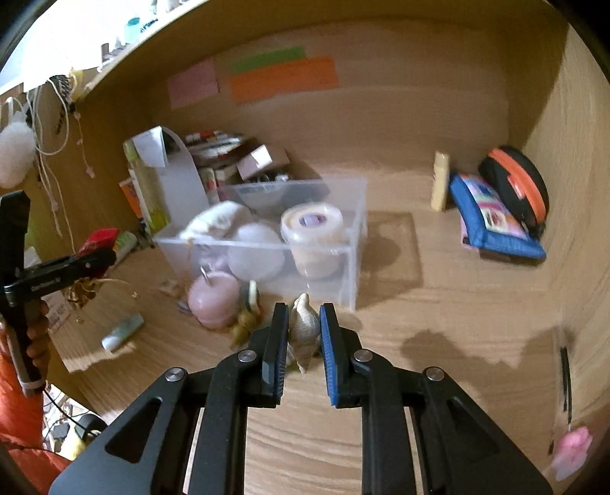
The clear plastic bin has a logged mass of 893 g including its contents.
Q1. Depth estimate for the pink round candle at 215,301, please.
A1. 21.9 centimeters from the camera.

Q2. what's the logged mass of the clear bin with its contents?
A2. 893 g

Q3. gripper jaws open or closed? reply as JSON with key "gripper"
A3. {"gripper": "open"}

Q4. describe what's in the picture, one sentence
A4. A black two-jaw gripper reaches into a wooden shelf space with a clear plastic bin of odds and ends, loose small items around it, and a blue packet and a dark round pouch on the right.

Q5. Let me know the depth of the point at 313,229.
A5. It's roughly 23.8 centimeters from the lens.

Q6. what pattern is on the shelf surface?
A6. wood grain

